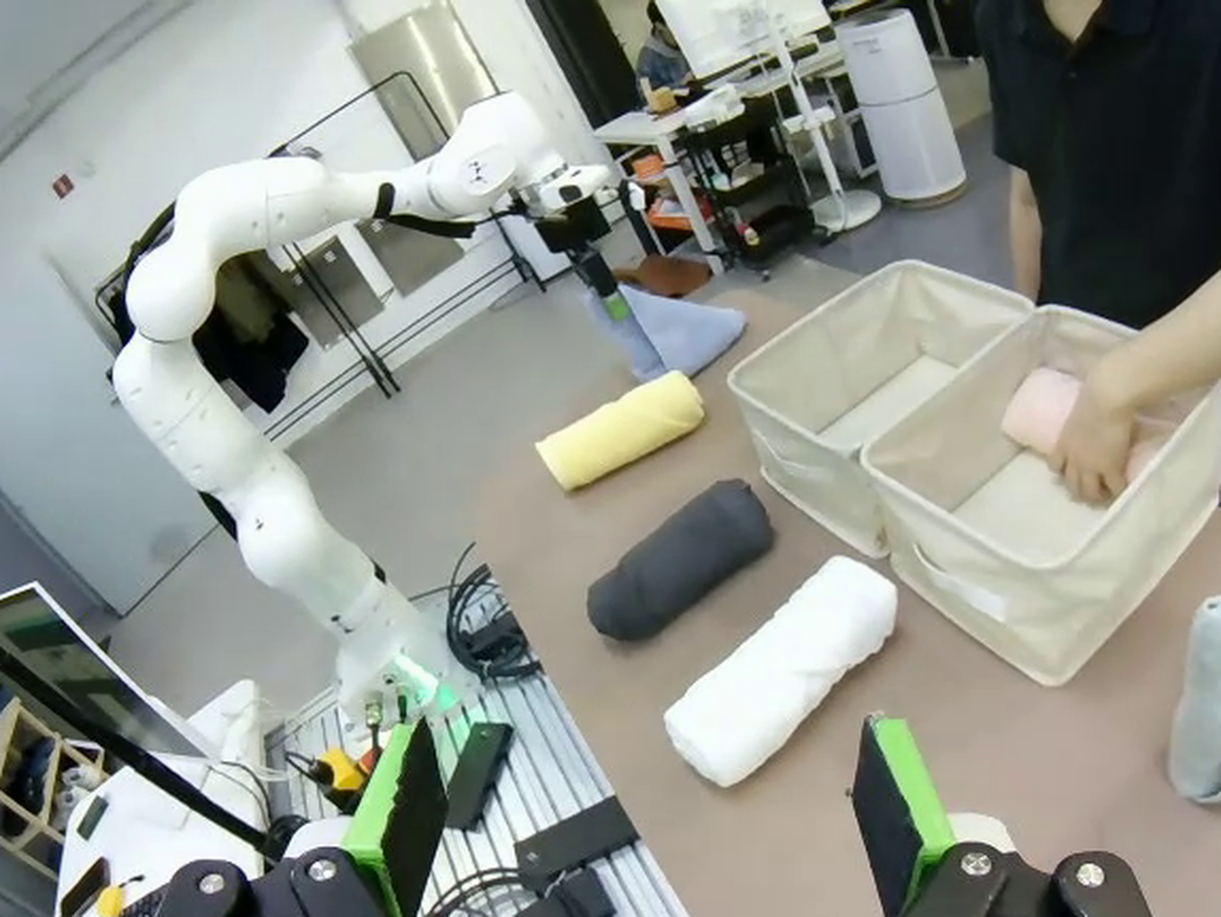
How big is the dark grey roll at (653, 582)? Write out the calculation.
Actual span ≈ 20.7 cm
Edge pixels: (594, 626), (760, 503)
Apparent span = √((760 − 594)² + (626 − 503)²) = 207 px
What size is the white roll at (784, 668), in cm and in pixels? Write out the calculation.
Actual span ≈ 21.9 cm
Edge pixels: (689, 762), (879, 576)
Apparent span = √((879 − 689)² + (762 − 576)²) = 266 px
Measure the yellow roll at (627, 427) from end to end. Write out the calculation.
Actual span ≈ 20.8 cm
Edge pixels: (549, 467), (695, 394)
Apparent span = √((695 − 549)² + (467 − 394)²) = 163 px
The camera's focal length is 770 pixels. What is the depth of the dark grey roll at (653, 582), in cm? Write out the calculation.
Distance from the camera = focal length × actual span / apparent span = 770 × 20.7 / 207 = 77.0 cm
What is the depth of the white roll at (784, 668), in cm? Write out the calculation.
Distance from the camera = focal length × actual span / apparent span = 770 × 21.9 / 266 = 63.4 cm
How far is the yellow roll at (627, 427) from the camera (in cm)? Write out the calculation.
Distance from the camera = focal length × actual span / apparent span = 770 × 20.8 / 163 = 98.3 cm
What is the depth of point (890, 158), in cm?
297.5
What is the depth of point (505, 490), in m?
1.116
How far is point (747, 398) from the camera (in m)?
0.774
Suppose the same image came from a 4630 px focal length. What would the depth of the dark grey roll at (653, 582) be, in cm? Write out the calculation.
Distance from the camera = focal length × actual span / apparent span = 4630 × 20.7 / 207 = 463.0 cm
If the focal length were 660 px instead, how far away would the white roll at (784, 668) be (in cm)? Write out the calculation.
Distance from the camera = focal length × actual span / apparent span = 660 × 21.9 / 266 = 54.3 cm
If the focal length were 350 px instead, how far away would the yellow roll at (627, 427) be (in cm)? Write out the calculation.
Distance from the camera = focal length × actual span / apparent span = 350 × 20.8 / 163 = 44.7 cm
